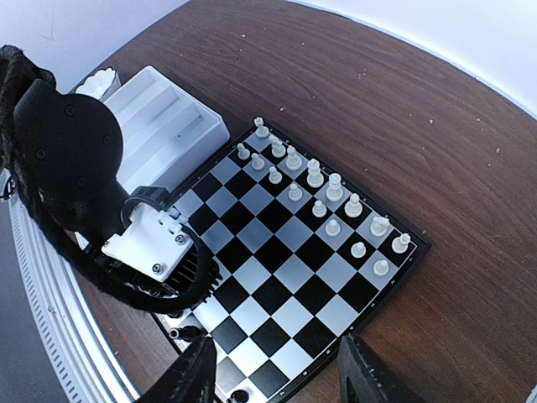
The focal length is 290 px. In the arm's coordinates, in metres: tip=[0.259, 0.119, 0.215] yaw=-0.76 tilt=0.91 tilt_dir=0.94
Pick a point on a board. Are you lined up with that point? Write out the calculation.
Board: at (294, 291)
Spot straight below the gripper: (309, 342)
Gap right in the picture ≈ -0.014 m
Gap up in the picture ≈ 0.054 m
Picture right, in the arm's axes = (cos(yaw), sin(yaw)) = (cos(-0.76), sin(-0.76)) = (0.725, -0.689)
Picture up, in the arm's axes = (-sin(yaw), cos(yaw)) = (0.689, 0.725)
Move = gap right × picture right + gap up × picture up = -0.014 × (0.725, -0.689) + 0.054 × (0.689, 0.725) = (0.027, 0.049) m
New position = tip + move = (0.259, 0.119) + (0.027, 0.049) = (0.286, 0.168) m
Length of the move = √(0.027² + 0.049²) = 0.056 m
Lined up (within 0.02 m)? 0.056 ≥ 0.02, so no
